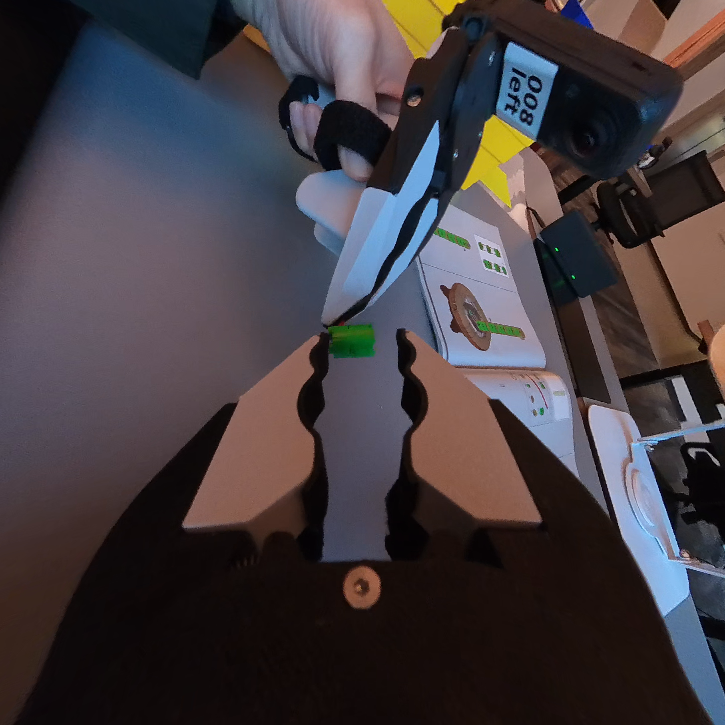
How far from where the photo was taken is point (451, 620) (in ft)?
0.15

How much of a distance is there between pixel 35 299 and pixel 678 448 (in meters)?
4.40

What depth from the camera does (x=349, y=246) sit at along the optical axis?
147 millimetres

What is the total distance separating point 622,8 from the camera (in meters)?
4.56

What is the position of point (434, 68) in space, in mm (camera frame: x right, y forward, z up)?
(29, 131, 120)

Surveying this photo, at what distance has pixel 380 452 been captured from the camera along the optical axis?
20.2 cm

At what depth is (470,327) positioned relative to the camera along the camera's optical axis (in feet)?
0.98

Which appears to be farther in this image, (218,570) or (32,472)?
(32,472)

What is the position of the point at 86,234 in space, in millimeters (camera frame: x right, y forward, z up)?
(-125, 148, 58)

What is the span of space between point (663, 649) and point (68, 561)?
16.2 centimetres

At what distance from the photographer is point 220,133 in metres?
0.21

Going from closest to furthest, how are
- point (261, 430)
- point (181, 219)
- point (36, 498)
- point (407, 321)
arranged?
1. point (261, 430)
2. point (36, 498)
3. point (181, 219)
4. point (407, 321)

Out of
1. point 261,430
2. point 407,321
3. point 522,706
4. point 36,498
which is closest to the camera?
point 522,706

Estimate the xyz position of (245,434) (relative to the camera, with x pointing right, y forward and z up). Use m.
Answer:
(-0.030, 0.083, -0.019)

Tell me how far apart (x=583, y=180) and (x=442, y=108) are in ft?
8.14

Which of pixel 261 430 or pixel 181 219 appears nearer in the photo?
pixel 261 430

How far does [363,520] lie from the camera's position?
180 mm

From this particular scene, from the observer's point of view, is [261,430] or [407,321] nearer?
[261,430]

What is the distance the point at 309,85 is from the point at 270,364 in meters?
0.16

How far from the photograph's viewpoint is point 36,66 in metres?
0.14

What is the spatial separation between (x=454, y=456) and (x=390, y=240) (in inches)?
4.35

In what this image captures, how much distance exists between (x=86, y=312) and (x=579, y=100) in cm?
23.9

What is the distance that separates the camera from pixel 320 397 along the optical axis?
0.11m
